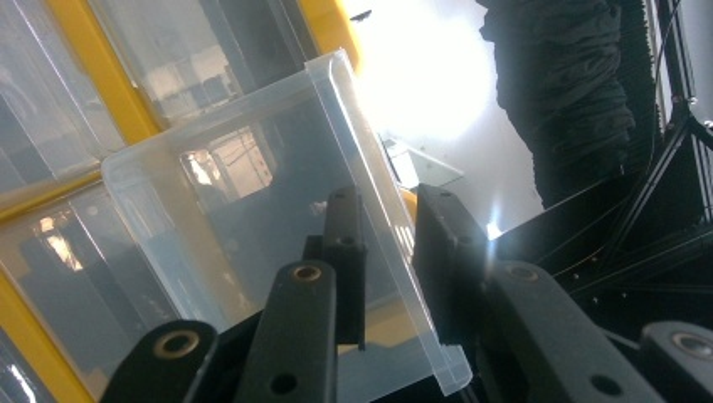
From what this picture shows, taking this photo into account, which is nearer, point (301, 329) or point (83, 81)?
point (301, 329)

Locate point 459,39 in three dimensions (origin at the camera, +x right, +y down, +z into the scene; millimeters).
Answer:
(583, -904, 2035)

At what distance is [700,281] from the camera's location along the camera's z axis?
110.9 cm

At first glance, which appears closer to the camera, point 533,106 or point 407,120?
point 533,106

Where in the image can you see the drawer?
(253, 219)

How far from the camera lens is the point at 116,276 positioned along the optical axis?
0.582ft

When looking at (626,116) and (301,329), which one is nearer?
(301,329)

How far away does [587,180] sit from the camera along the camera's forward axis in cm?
138.7

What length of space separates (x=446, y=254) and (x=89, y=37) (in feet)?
0.563

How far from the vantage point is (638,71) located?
1.310 metres

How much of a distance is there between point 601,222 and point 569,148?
1.072 feet

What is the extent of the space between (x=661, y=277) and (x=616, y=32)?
0.838 meters

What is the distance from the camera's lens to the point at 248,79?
0.166 metres

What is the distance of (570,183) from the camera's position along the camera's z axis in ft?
4.655

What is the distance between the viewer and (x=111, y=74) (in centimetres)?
15.7

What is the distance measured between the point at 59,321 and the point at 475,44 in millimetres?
2207

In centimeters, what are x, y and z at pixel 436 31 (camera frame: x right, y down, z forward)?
(45.2, -95.2, 203.8)

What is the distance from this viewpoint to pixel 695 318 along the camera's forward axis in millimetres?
1078
